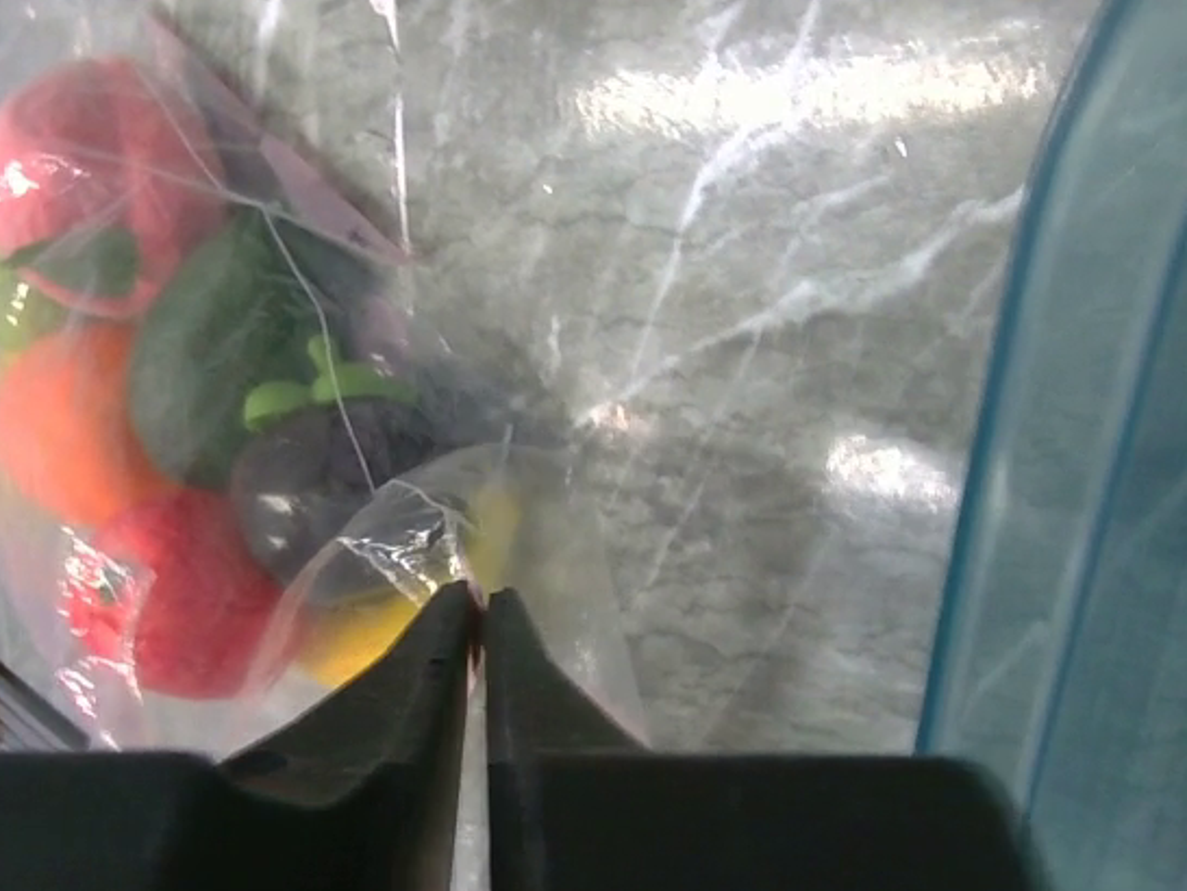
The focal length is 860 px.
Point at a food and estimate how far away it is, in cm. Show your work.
Pixel: (118, 424)
Edges: (52, 334), (87, 525)
Size in the image = √((87 - 52)² + (525 - 334)²) = 194 px
Physical size ≈ 6.3 cm
Distance = focal length × physical size / size in the image = 860 × 6.3 / 194 = 27.9 cm
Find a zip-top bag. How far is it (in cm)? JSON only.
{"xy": [231, 377], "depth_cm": 25.2}
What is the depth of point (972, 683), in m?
0.181
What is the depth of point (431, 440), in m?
0.258
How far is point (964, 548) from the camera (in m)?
0.173
